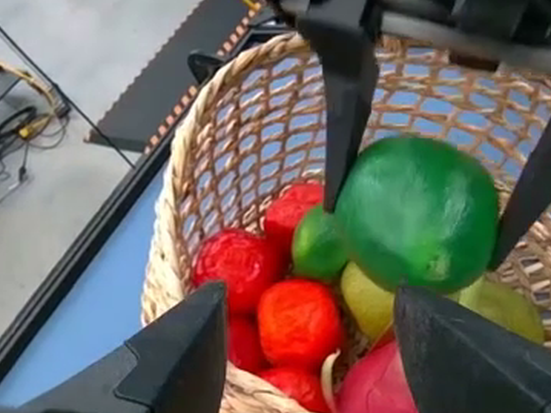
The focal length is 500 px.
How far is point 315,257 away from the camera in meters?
0.389

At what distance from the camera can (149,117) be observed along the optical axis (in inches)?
91.82

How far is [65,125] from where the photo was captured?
257.9 centimetres

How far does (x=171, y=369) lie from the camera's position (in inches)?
2.61

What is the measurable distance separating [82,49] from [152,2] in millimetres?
537

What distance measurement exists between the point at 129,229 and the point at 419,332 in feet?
1.882

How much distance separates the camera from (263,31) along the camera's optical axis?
77.6 cm

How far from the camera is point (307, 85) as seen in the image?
1.281 ft

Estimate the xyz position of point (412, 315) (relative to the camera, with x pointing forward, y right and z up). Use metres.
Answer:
(0.095, 0.026, -0.021)

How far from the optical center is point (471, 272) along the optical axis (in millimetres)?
188

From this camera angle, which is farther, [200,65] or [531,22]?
[200,65]

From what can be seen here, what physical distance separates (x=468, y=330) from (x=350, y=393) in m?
0.240

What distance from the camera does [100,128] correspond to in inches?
95.83

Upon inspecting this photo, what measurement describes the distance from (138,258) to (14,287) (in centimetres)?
162.3

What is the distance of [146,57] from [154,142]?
2.521 ft

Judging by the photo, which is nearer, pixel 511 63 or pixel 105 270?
pixel 511 63

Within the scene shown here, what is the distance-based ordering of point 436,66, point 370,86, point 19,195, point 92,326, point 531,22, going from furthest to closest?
point 19,195
point 92,326
point 436,66
point 370,86
point 531,22

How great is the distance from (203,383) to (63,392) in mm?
26

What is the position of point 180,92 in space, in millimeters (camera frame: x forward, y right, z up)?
(2367, -454, 538)

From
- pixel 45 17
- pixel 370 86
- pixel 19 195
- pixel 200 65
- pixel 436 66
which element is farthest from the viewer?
pixel 45 17

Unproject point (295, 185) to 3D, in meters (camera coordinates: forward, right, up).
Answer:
(0.468, 0.018, 0.020)

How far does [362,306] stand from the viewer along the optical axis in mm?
360

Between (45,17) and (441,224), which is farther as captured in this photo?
(45,17)
